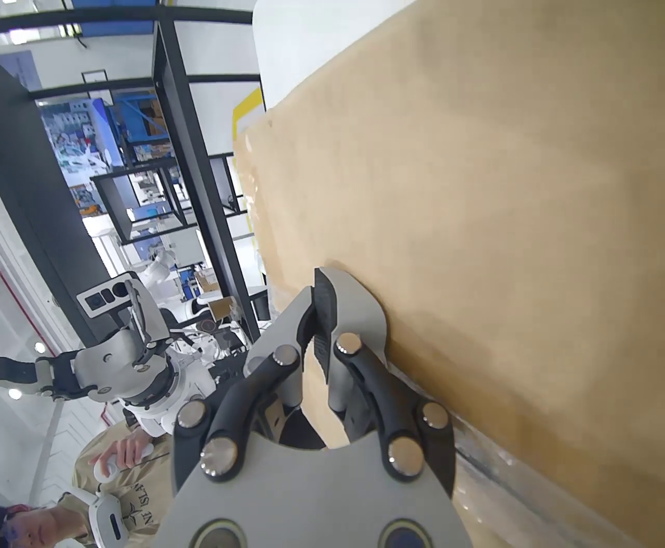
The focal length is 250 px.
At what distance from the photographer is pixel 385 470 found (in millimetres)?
54

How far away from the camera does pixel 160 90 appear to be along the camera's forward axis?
63.6 cm

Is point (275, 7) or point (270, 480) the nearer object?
point (270, 480)

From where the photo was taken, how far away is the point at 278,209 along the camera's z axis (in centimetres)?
14.5

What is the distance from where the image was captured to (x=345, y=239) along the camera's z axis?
0.106 metres

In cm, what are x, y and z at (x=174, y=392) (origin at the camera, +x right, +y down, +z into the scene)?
(-18.4, 14.4, 30.1)

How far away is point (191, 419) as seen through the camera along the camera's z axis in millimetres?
66

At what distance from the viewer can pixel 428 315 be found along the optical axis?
88 millimetres

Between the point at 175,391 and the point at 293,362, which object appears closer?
the point at 293,362

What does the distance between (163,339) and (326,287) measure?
200 millimetres

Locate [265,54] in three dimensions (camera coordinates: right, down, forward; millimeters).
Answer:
(-95, -344, 370)

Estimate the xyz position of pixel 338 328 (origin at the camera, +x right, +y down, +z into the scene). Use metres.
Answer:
(0.004, 0.020, 0.091)

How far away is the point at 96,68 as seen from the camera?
2.590 metres

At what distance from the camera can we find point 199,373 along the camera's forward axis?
34.7 cm

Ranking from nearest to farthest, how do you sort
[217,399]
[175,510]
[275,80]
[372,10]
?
[175,510], [217,399], [372,10], [275,80]

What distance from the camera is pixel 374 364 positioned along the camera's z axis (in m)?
0.077

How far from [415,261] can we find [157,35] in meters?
0.716

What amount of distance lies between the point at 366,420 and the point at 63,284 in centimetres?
62.8

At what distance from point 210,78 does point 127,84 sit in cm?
28.0

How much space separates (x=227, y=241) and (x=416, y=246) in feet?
1.792

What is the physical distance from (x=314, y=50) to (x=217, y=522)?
404 millimetres

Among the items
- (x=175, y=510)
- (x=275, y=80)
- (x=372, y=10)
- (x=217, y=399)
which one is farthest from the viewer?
(x=275, y=80)

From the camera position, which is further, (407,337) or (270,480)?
(407,337)
